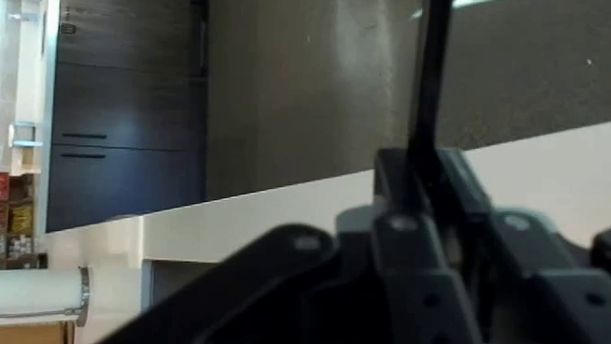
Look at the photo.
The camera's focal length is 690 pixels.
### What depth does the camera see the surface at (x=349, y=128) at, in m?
About 2.580m.

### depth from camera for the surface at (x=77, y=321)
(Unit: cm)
About 202.4cm.

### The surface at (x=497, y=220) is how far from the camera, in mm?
About 132mm.

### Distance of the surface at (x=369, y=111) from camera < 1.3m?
No.

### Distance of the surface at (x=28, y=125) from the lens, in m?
About 3.849m.

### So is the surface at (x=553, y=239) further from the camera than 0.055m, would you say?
Yes.

